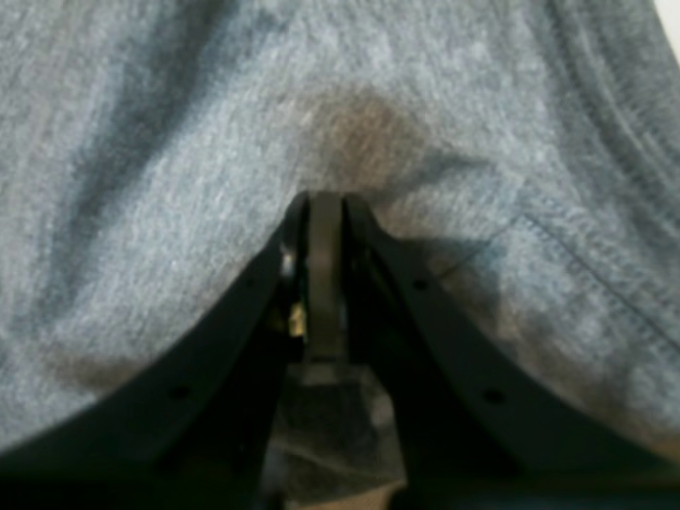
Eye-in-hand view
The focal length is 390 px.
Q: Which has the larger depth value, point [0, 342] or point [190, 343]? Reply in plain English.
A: Of point [0, 342] and point [190, 343], the more distant from the viewpoint is point [0, 342].
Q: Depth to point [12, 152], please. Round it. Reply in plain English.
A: In camera coordinates, point [12, 152] has a depth of 4 inches.
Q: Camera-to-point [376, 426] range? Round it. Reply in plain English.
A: Looking through the camera, point [376, 426] is about 4 inches away.
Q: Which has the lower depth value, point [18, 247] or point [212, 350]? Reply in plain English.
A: Of point [18, 247] and point [212, 350], the lower depth value goes to point [212, 350].
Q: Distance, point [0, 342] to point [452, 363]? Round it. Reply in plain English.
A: Taking depth into account, point [0, 342] and point [452, 363] are 5 inches apart.
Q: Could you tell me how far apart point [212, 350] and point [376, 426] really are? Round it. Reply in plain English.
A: The direct distance between point [212, 350] and point [376, 426] works out to 2 inches.
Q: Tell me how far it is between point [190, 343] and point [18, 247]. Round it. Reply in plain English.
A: The real-world distance between point [190, 343] and point [18, 247] is approximately 3 inches.
